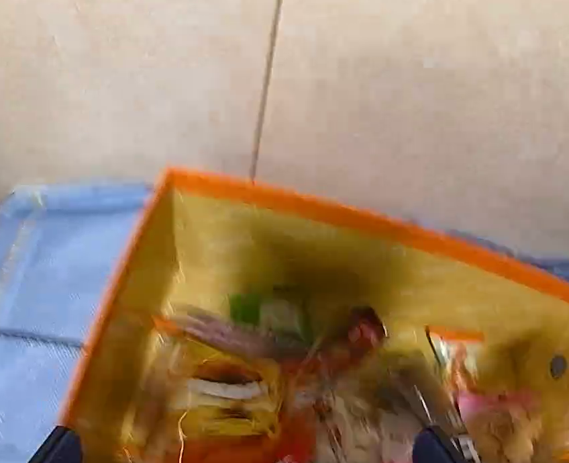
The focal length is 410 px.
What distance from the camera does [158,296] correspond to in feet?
0.946

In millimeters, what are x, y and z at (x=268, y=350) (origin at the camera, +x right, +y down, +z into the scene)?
(-10, 80, 272)

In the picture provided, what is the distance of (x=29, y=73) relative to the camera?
27.0 centimetres

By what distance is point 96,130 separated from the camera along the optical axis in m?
0.319

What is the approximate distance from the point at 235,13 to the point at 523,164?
9.75 inches

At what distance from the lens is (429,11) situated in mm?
226

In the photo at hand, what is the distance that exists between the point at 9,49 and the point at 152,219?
0.643 ft

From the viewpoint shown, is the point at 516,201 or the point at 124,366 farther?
the point at 516,201

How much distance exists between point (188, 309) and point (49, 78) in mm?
222

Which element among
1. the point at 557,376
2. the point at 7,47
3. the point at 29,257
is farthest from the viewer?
the point at 29,257

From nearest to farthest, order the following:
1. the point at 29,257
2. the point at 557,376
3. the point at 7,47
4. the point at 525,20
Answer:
the point at 525,20
the point at 7,47
the point at 557,376
the point at 29,257

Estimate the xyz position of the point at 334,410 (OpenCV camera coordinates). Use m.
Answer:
(0.035, 0.118, 0.258)

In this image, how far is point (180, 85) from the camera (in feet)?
0.941

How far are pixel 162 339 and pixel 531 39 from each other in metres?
0.344

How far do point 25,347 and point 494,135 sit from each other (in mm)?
405

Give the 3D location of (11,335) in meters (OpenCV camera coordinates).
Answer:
(-0.222, 0.076, 0.276)

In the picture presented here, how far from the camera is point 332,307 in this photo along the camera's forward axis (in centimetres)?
33.3

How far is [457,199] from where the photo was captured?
1.135 ft

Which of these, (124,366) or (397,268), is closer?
(124,366)

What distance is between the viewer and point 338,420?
25.4cm

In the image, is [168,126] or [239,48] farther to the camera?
[168,126]

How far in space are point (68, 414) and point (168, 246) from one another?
15.2cm

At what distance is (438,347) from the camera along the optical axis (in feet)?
1.044
